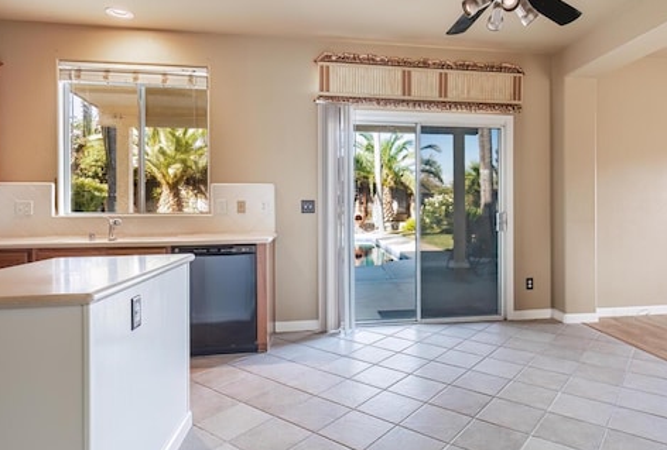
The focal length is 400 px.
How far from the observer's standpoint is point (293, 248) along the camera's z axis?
3.89 m

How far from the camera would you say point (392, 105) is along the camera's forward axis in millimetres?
3733

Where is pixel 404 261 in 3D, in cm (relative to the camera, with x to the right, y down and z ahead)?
(76, 38, 411)

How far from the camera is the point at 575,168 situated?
3.75 meters

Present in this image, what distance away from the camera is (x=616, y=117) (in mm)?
3876

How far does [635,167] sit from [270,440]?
4344 mm

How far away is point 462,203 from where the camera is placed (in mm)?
4011

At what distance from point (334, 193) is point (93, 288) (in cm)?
252

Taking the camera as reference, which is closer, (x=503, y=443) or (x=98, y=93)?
(x=503, y=443)

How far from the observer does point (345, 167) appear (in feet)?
12.2

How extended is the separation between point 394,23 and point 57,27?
296 cm

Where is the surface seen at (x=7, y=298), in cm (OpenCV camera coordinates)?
(-98, 22, 134)

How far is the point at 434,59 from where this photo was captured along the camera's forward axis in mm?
3776

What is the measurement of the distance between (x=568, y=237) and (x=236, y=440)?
11.3 ft

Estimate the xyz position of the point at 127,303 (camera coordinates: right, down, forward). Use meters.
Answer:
(-0.77, 0.30, 1.62)

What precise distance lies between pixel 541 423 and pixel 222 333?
7.87 feet

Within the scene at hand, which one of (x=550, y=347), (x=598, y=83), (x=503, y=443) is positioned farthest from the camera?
(x=598, y=83)

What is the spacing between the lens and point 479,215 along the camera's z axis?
4037 mm

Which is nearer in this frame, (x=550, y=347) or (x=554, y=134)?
(x=550, y=347)

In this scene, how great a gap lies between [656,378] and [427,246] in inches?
82.3

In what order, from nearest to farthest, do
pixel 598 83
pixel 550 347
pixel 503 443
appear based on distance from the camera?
pixel 503 443, pixel 550 347, pixel 598 83

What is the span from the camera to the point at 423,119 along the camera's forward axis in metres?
3.83
